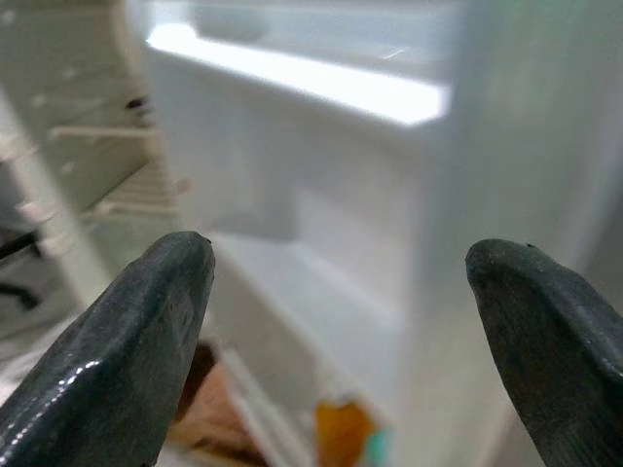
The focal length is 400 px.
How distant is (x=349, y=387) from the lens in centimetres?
29.2

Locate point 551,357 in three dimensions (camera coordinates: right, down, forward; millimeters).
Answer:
(43, 23, 69)

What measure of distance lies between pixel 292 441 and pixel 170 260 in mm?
510

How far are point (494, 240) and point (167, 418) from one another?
0.082 metres

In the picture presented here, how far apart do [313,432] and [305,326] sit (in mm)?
242

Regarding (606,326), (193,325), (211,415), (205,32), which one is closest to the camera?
(606,326)

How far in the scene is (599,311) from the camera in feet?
0.215

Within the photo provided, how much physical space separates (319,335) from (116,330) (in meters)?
0.288

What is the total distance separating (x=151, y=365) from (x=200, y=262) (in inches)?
1.15

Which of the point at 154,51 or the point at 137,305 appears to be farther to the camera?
the point at 154,51

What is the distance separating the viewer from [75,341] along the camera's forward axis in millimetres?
60

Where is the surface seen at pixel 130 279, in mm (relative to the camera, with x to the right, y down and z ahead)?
(-32, 9, 71)

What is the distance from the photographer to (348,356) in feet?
1.034

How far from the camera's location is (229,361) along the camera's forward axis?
60.1 centimetres

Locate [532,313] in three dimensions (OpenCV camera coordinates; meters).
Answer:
(0.043, 0.016, 0.074)

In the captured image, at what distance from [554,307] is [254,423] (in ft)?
1.983

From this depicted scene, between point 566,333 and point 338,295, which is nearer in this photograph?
point 566,333

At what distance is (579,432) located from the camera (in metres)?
0.064

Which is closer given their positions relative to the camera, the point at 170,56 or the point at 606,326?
the point at 606,326

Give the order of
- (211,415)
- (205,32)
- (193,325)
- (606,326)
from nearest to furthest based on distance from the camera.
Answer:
(606,326)
(193,325)
(205,32)
(211,415)

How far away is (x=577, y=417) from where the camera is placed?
64 millimetres

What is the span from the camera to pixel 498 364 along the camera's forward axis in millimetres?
88

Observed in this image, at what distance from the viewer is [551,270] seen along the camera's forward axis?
0.076 meters
